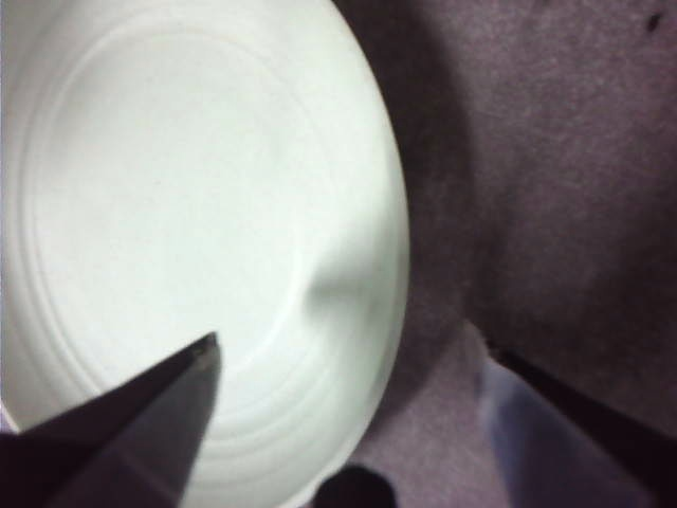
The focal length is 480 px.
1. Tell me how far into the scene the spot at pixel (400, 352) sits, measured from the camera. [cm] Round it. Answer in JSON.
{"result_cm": 14}
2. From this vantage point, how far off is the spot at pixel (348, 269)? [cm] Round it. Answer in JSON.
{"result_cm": 14}
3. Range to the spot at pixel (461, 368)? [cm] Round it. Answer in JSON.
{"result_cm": 14}
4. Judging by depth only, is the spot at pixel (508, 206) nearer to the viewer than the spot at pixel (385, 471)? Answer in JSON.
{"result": true}
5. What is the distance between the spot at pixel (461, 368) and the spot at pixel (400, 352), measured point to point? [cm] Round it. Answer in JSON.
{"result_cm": 2}
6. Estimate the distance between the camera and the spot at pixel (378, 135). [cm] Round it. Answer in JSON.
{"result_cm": 12}
